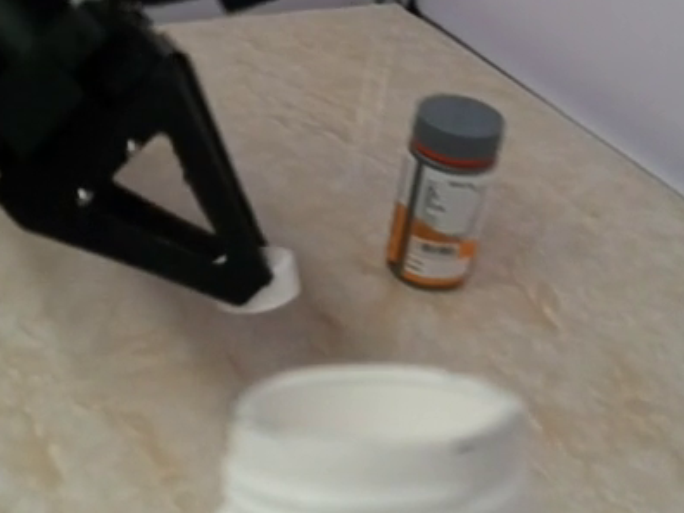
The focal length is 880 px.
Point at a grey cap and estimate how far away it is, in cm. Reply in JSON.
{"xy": [456, 126], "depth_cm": 48.1}
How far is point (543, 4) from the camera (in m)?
0.821
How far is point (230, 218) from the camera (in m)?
0.274
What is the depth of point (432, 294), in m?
0.528
